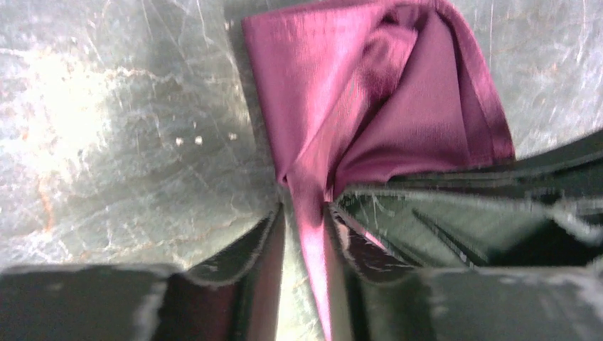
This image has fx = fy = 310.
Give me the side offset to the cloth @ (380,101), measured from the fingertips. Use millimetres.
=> Right by 39 mm
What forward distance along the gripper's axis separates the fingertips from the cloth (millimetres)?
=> About 43 mm
